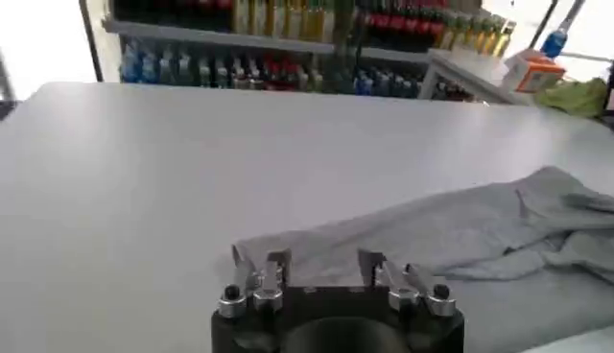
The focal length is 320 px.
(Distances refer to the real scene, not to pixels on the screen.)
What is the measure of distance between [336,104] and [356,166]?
23.6 cm

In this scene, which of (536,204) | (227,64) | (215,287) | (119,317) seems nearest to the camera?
(119,317)

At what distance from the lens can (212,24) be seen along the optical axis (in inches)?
48.63

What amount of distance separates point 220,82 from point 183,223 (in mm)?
1136

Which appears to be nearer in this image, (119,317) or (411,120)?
(119,317)

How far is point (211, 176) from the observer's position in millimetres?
411

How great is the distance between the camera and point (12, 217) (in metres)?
0.308

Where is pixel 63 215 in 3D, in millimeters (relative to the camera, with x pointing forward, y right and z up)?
(320, -249, -35)

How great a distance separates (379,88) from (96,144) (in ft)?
4.514

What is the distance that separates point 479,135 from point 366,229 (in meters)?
0.448

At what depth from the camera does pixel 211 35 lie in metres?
1.219

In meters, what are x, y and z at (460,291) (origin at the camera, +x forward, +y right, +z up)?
(0.322, 0.157, -0.113)

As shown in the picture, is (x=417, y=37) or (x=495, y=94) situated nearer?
(x=495, y=94)

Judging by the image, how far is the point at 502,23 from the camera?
157.6cm

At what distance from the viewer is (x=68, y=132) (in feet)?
1.430

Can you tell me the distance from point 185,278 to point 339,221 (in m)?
0.177

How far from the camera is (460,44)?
155.5 centimetres

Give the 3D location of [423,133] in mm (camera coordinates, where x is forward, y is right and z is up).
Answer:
(625, 229, 93)

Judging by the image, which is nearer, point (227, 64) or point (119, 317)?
point (119, 317)

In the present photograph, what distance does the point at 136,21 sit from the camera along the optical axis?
1135 mm

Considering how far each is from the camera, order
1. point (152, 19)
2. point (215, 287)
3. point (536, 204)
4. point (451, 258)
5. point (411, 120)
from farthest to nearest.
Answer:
point (152, 19) → point (411, 120) → point (536, 204) → point (451, 258) → point (215, 287)

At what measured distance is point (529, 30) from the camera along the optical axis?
2152mm

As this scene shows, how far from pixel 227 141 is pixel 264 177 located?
0.104m
